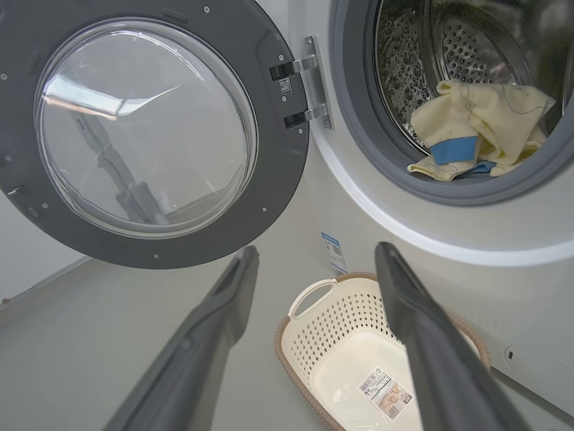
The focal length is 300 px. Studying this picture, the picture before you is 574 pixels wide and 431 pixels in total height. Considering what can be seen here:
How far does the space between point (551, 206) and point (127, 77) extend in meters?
0.507

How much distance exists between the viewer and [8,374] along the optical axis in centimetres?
81.2

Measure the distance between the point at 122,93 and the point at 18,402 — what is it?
0.824 m

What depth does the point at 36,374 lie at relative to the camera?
2.578 ft

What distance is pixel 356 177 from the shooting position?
521 millimetres

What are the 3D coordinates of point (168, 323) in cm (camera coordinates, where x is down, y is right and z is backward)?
(29.2, -31.9, -80.7)

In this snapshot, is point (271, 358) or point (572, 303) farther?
point (271, 358)

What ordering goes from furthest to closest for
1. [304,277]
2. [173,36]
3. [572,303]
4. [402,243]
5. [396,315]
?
[304,277] → [402,243] → [173,36] → [572,303] → [396,315]

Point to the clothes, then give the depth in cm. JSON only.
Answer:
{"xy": [484, 128], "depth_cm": 35.7}

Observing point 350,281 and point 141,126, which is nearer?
point 141,126

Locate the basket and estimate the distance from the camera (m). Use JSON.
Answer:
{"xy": [318, 323], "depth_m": 0.551}

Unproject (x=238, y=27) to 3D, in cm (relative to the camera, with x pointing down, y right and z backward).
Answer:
(-24.9, -6.3, -41.7)

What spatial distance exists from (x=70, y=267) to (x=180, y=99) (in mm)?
1027

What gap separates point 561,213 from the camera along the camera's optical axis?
0.264m

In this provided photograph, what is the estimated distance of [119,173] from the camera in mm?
438

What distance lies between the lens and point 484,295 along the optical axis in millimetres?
372

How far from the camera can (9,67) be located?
38.5cm

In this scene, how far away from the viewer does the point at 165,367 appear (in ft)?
0.214

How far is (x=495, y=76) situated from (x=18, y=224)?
4.497ft
